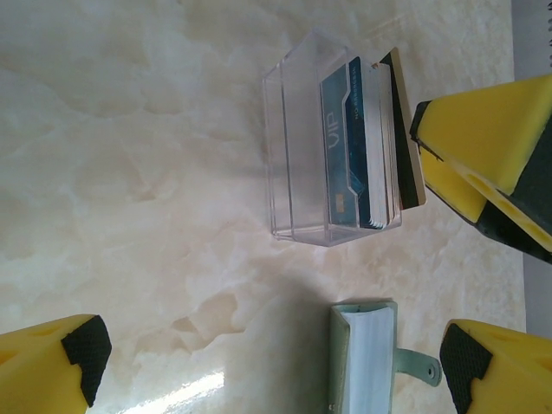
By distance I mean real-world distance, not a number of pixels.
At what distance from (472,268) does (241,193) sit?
0.361 m

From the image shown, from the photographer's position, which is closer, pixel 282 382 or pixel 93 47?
pixel 93 47

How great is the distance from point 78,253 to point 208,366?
0.093 metres

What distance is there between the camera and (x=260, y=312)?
0.693 feet

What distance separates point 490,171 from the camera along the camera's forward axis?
0.100m

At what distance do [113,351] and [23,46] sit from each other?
137 millimetres

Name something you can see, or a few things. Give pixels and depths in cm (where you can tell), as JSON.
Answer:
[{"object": "blue card", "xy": [346, 146], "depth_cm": 16.8}, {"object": "gold card", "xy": [406, 139]}, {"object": "holder", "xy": [298, 155]}]

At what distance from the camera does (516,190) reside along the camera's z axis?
0.317ft

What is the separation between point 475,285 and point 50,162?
47.1 cm

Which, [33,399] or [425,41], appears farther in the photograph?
[425,41]

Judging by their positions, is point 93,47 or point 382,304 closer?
point 93,47

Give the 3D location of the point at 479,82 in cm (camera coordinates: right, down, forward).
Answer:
(27.6, -16.9, 46.4)

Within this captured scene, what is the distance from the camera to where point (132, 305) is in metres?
0.162

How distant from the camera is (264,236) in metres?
0.216

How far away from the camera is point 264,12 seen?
0.727 ft

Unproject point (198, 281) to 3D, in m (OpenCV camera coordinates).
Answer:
(-0.042, 0.041, 0.185)

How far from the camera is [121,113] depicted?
0.530 ft

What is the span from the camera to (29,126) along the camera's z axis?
13.8cm
